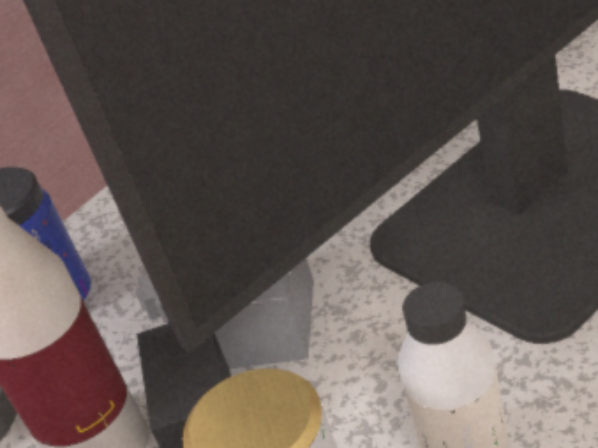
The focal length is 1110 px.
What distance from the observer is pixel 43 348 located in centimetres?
59.7

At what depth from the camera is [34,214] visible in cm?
74.3

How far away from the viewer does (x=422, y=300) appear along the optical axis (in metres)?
0.540

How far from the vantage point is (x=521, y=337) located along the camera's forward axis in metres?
0.667

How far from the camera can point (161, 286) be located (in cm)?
53.5

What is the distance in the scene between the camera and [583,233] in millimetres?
713

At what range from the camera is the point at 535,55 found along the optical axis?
2.200 feet

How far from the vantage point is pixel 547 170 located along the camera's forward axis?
2.444 feet

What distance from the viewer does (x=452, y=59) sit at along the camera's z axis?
61.9 centimetres
